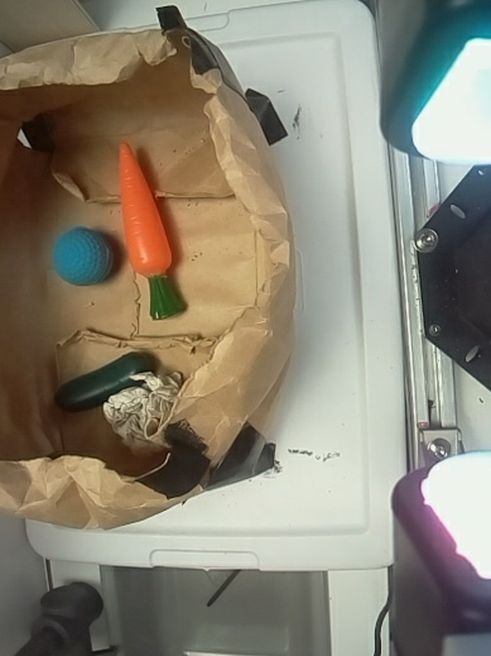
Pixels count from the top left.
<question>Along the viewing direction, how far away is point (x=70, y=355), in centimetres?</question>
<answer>32.0</answer>
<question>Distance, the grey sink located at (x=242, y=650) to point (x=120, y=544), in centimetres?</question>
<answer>13.2</answer>
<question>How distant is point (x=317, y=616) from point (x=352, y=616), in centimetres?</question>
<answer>2.7</answer>
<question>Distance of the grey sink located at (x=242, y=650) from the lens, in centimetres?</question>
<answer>32.1</answer>
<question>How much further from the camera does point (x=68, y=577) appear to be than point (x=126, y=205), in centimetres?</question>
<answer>5.5</answer>
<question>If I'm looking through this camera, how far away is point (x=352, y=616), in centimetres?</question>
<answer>30.3</answer>
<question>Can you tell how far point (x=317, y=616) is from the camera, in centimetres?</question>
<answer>30.9</answer>
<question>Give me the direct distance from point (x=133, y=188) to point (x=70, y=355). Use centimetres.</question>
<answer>13.3</answer>
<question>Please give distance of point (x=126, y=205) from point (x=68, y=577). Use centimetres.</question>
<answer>30.6</answer>
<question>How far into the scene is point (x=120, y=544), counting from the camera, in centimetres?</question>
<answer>32.8</answer>
